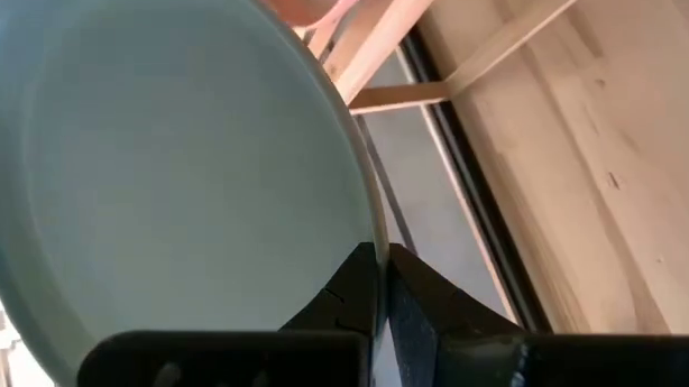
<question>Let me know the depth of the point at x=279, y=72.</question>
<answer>110 mm</answer>
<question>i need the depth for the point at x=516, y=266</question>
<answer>354 mm</answer>
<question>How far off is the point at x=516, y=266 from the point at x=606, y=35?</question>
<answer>211 mm</answer>
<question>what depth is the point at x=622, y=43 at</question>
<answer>246 mm</answer>
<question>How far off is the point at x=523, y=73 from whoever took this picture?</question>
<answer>312 mm</answer>
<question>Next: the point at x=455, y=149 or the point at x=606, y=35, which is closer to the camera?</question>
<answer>The point at x=606, y=35</answer>
